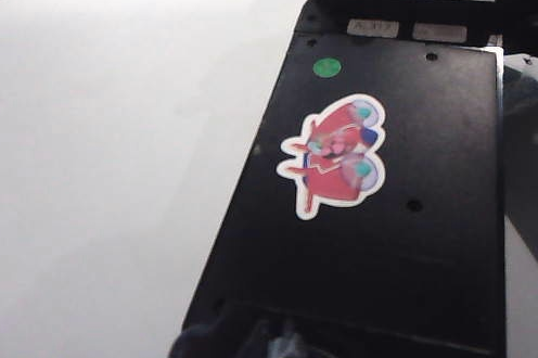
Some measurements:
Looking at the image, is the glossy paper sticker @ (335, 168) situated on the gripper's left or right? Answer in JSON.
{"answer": "right"}
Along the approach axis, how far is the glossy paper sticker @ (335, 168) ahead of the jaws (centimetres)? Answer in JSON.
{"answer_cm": 7}
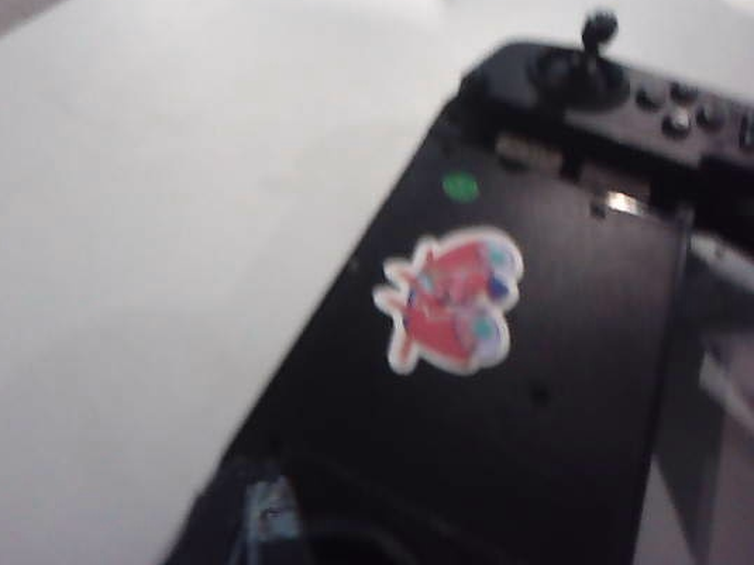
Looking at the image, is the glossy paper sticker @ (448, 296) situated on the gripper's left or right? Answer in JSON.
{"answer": "right"}
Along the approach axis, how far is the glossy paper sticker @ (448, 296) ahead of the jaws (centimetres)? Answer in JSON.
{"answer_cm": 7}
